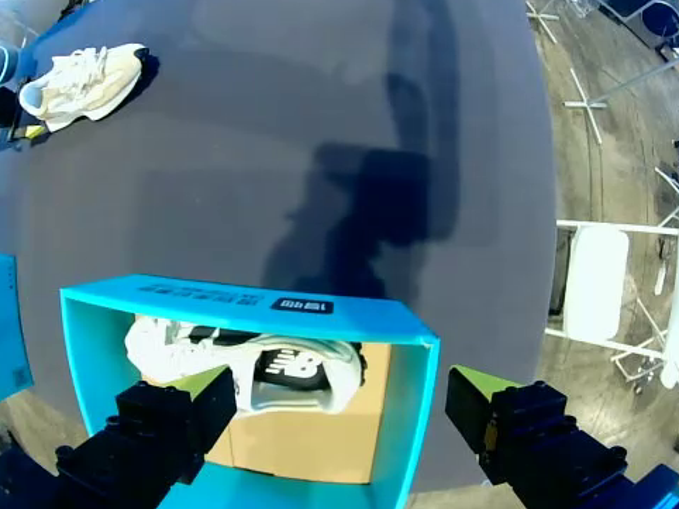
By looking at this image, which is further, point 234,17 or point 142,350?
point 234,17

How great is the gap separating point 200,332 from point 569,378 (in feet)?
5.714

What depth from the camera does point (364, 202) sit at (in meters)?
0.345

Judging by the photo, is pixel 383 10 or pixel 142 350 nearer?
pixel 142 350

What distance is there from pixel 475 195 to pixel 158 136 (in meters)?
0.437

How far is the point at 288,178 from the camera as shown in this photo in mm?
344

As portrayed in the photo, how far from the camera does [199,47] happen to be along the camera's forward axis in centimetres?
33.5

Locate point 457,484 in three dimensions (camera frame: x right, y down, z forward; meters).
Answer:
(0.199, 0.389, 0.364)

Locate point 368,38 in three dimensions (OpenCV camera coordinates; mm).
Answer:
(39, -302, 336)

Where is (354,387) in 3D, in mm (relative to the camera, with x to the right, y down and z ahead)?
(13, 118, 248)

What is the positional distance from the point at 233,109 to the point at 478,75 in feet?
1.133

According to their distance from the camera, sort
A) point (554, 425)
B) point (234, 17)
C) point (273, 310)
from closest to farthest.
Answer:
point (554, 425) → point (273, 310) → point (234, 17)

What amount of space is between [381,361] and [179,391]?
30.4cm

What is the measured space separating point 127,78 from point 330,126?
319mm

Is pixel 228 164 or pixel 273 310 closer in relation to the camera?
pixel 273 310

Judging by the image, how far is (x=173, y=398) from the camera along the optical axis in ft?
0.235

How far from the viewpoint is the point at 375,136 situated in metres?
0.343

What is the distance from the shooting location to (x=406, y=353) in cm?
28.3

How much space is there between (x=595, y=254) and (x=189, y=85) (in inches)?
44.84

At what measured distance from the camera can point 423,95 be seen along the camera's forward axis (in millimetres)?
340

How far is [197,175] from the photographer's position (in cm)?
34.3

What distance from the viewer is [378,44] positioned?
337 mm

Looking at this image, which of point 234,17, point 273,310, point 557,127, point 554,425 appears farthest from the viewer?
point 557,127
